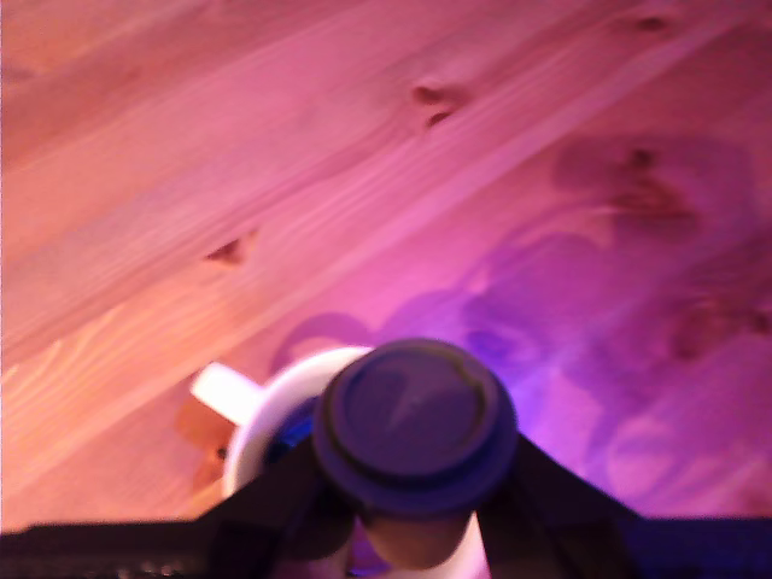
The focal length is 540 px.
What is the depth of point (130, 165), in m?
0.281
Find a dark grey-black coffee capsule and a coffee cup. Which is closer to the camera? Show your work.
Dark grey-black coffee capsule: at (416, 421), depth ≈ 8.7 cm
Coffee cup: at (261, 416), depth ≈ 17.3 cm
Depths: 8.7 < 17.3
Closer to the camera: dark grey-black coffee capsule
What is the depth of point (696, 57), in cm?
34.9
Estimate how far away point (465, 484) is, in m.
0.082
